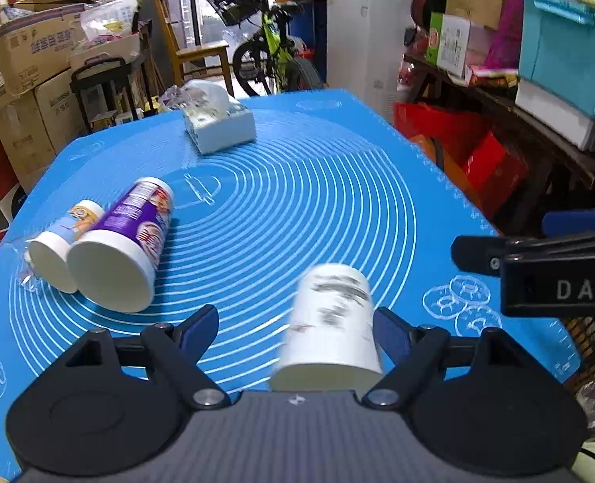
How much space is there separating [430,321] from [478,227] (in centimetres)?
14.3

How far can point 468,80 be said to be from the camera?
0.71m

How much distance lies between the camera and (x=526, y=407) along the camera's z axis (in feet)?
0.14

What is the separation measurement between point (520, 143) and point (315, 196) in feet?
2.71

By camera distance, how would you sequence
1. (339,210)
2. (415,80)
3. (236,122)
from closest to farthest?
(339,210)
(236,122)
(415,80)

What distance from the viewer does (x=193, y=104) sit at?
0.42 metres

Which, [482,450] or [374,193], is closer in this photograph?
[482,450]

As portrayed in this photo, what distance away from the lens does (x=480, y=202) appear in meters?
0.78

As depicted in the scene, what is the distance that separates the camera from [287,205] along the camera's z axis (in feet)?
1.04

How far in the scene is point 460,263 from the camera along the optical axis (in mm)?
130

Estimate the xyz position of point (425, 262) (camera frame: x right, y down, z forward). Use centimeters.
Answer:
(11.8, 1.9, 25.5)

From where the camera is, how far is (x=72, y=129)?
0.69 meters

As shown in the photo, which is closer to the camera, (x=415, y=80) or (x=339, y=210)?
(x=339, y=210)

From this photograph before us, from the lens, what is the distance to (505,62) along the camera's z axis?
62.1 cm

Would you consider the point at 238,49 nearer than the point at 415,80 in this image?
No

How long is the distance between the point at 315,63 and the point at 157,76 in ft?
3.57

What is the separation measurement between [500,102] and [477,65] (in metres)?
0.21

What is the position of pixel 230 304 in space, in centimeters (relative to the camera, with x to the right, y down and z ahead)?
(-5.4, 5.0, 23.2)

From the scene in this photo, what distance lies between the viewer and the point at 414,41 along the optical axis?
41.03 inches

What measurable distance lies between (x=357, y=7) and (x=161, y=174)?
1345 mm

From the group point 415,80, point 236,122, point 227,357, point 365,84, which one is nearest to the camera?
point 227,357

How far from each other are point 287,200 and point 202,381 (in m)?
0.27

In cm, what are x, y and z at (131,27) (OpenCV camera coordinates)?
(-50.5, -64.9, 62.0)
